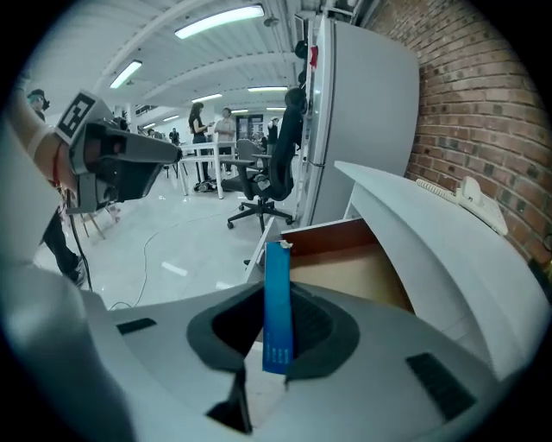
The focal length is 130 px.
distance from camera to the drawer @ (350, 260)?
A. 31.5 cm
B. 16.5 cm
A
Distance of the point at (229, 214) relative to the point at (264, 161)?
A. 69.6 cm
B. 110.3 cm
A
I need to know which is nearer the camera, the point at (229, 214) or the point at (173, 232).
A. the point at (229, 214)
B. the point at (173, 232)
B
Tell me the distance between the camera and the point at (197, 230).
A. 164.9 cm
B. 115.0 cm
B
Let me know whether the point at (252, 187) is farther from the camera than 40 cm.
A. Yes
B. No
A
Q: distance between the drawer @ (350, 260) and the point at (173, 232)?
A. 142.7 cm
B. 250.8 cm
A
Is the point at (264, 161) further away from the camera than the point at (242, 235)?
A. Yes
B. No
A
